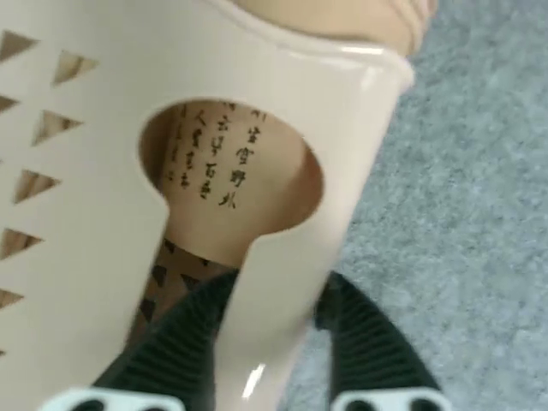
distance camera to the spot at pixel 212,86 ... 4.1 inches
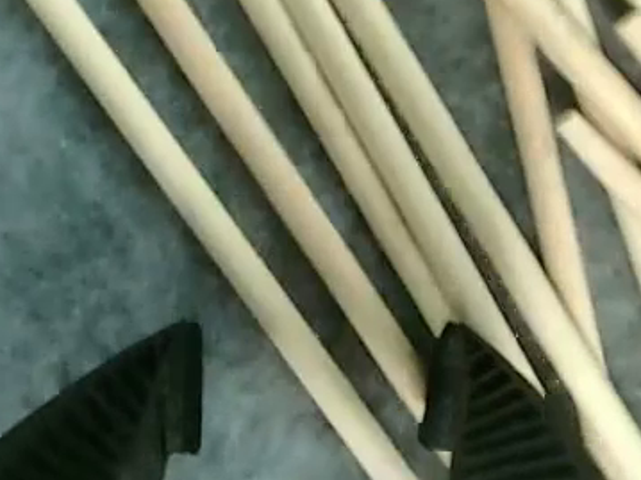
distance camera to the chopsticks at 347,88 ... 4.7 inches
